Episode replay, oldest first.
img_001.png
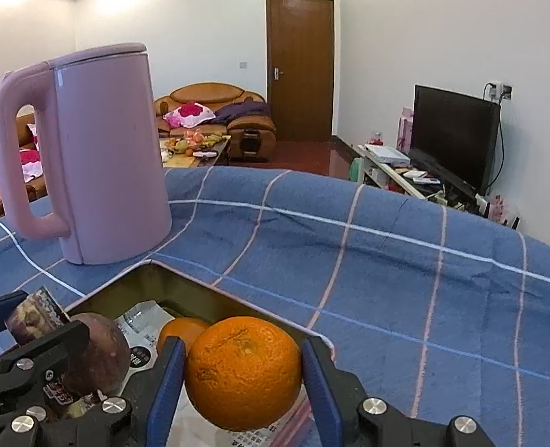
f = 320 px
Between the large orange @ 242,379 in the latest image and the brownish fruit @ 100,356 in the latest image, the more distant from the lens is the brownish fruit.
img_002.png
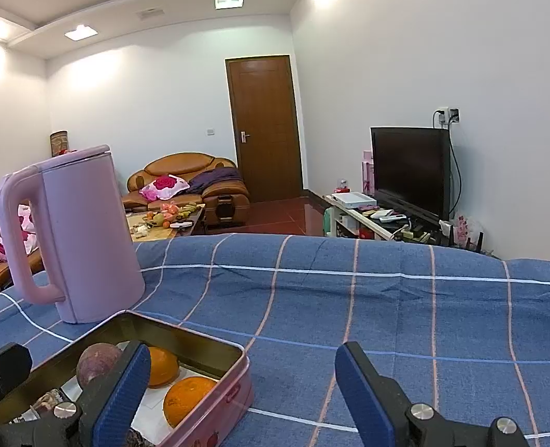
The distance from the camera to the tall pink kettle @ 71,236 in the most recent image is 317 millimetres.
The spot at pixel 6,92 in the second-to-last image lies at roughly 166 millimetres from the camera.
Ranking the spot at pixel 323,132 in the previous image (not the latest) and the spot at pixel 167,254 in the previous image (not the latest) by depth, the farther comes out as the spot at pixel 323,132 in the previous image (not the latest).
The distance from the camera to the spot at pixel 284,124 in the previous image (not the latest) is 4087 millimetres.
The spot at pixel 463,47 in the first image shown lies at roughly 1397 millimetres from the camera.
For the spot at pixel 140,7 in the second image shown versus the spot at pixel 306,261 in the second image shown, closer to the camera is the spot at pixel 306,261 in the second image shown.
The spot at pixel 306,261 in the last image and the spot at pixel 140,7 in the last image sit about 3997 millimetres from each other.
